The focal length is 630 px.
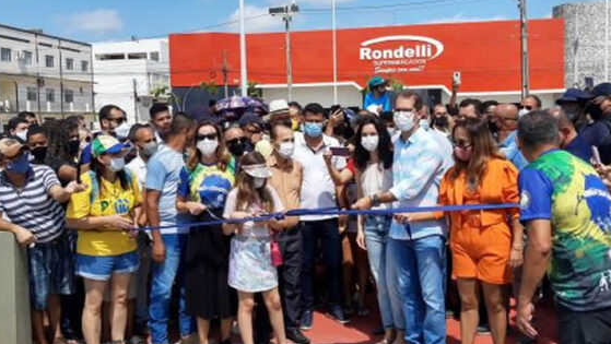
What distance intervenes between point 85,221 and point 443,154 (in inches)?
103

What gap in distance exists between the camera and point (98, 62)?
2824 inches

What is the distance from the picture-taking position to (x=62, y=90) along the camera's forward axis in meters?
61.9

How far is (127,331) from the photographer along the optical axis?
17.5ft

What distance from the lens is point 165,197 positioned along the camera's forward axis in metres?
4.93

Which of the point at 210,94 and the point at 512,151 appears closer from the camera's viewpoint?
the point at 512,151

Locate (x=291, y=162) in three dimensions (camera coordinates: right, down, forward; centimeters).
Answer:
(-12, -8, 529)

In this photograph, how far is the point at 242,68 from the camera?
57.1 ft

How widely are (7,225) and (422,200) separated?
2.92 meters

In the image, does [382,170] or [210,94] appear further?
[210,94]

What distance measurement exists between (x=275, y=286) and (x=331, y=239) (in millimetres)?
1146

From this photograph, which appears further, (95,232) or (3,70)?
(3,70)

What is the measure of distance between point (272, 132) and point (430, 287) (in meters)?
1.92

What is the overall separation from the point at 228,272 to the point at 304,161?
1.29 metres

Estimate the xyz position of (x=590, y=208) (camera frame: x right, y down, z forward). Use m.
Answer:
(1.37, 0.17, 3.00)

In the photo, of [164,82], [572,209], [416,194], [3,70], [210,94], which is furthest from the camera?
[164,82]

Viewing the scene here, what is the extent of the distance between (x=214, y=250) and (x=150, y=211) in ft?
1.87

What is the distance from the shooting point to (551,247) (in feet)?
10.2

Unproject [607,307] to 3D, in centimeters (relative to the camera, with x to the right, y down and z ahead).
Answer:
(146, 65, 304)

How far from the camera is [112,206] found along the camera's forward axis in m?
4.59

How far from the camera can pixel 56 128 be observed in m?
5.63

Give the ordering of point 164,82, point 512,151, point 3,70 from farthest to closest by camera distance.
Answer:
point 164,82 > point 3,70 > point 512,151

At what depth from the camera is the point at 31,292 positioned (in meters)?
4.68
